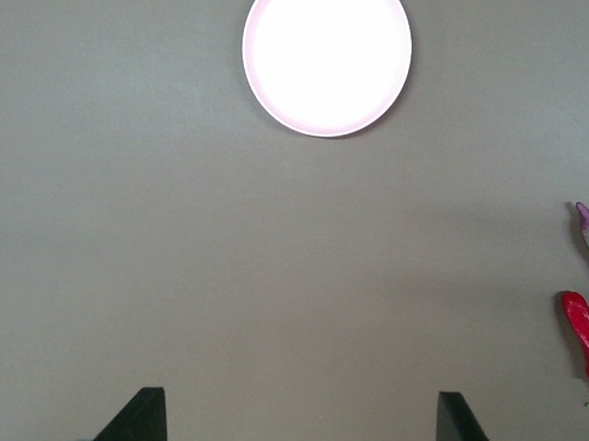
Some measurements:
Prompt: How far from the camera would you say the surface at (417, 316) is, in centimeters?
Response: 61.1 centimeters

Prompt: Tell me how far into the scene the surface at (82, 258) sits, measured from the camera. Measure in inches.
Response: 26.0 inches

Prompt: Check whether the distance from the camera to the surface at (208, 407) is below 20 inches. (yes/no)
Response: no

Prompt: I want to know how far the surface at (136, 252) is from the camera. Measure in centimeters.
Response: 64.9 centimeters

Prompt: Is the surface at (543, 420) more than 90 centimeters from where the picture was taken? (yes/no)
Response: no

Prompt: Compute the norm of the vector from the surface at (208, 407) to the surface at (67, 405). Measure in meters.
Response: 0.217 meters

